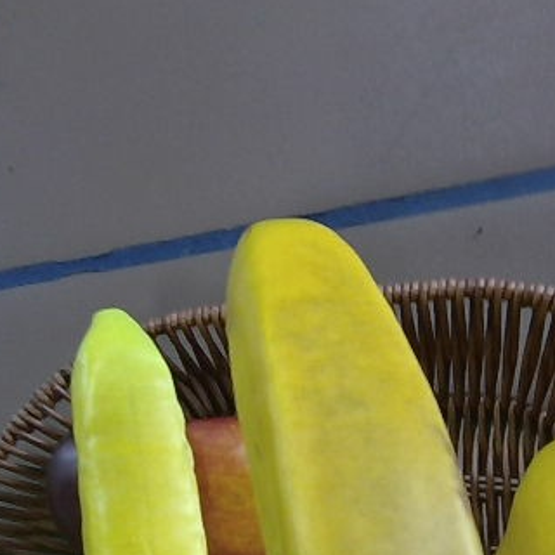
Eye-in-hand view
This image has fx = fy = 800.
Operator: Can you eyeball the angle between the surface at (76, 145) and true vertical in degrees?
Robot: About 90 deg.
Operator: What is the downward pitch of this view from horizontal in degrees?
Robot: About 64 deg.
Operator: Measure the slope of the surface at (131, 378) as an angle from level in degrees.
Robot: About 42 deg.
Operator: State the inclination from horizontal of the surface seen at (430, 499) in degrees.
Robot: About 39 deg.
